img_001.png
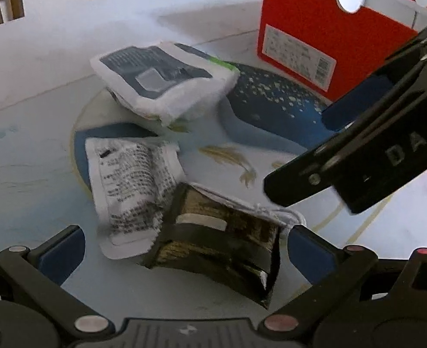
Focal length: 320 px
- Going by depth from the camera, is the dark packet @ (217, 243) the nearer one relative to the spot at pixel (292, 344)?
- No.
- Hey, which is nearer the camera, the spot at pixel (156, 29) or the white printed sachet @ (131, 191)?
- The white printed sachet @ (131, 191).
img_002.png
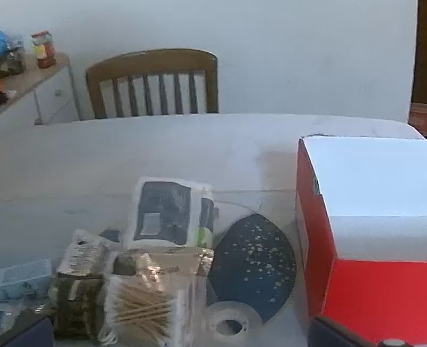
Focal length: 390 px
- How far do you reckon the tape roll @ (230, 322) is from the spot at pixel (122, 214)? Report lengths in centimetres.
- 21.4 cm.
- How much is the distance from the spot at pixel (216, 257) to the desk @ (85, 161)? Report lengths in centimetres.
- 32.0 cm.
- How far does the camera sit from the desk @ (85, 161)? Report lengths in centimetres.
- 59.5 cm.
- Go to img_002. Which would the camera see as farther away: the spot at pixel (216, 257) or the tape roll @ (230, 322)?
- The spot at pixel (216, 257).
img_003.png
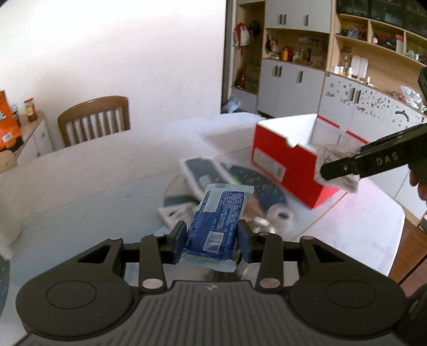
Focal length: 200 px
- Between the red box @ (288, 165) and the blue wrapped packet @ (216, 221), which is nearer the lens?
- The blue wrapped packet.
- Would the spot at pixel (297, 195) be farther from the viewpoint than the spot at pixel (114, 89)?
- No.
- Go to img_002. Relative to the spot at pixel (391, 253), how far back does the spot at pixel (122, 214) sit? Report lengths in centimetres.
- 8.6 cm.
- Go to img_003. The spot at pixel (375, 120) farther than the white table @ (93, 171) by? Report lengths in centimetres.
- 92.3 cm.
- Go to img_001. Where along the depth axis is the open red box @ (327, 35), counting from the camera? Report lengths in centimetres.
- 28.2 cm.
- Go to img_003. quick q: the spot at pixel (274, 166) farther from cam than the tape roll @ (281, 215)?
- Yes.
